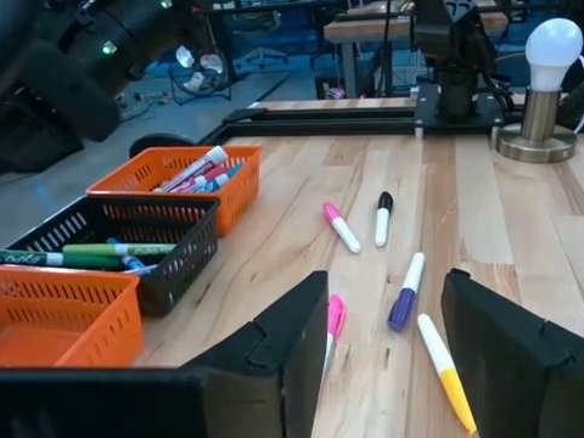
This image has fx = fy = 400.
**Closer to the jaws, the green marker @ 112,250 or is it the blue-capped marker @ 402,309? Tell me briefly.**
closer: the blue-capped marker

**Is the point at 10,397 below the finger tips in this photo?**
Yes.

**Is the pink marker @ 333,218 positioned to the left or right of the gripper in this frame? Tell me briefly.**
I'm going with left.

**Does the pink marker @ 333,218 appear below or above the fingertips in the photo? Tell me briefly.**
In the photo, the pink marker @ 333,218 is above the fingertips.

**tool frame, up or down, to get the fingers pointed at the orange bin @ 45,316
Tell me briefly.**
It's down.

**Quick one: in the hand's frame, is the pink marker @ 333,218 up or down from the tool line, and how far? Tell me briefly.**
Move the gripper 3 in down.

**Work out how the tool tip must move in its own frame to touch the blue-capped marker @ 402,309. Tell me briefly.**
It's 1 in right, 4 in down and 6 in forward.

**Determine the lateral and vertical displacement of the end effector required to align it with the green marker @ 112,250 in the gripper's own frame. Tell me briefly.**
You'd move 9 in left and 3 in down.

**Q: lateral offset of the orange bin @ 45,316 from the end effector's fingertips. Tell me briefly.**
Around 10 in left.

